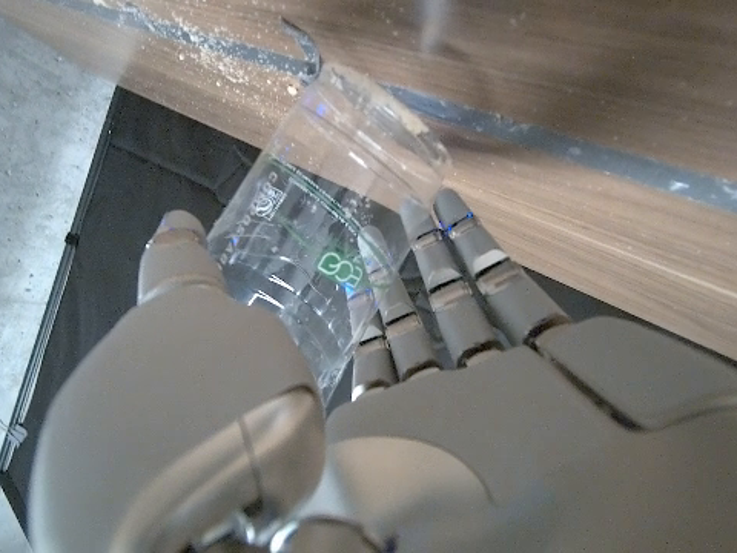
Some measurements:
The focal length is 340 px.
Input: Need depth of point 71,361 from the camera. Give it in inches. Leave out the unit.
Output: 29.0
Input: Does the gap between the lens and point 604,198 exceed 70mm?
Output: Yes
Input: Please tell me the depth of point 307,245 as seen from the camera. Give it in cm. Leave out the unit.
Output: 11.7
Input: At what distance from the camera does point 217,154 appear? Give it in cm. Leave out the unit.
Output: 61.5
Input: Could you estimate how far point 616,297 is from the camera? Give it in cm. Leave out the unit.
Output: 31.3
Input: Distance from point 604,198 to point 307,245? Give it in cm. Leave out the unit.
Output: 14.4
